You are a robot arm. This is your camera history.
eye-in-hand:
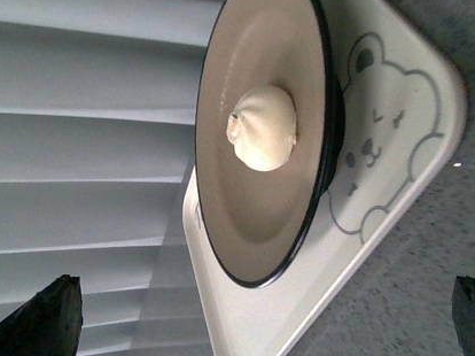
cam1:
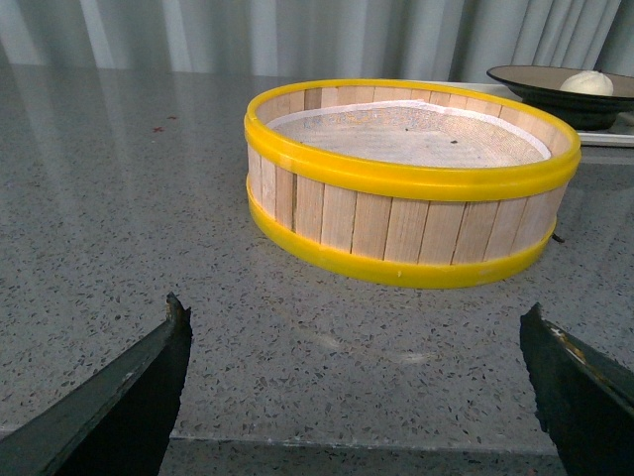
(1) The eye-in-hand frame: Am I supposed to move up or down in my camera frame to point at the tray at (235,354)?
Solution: down
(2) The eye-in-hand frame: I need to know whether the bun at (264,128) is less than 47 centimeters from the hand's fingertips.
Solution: yes
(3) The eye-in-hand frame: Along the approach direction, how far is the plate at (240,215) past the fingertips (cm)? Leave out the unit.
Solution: 23.6
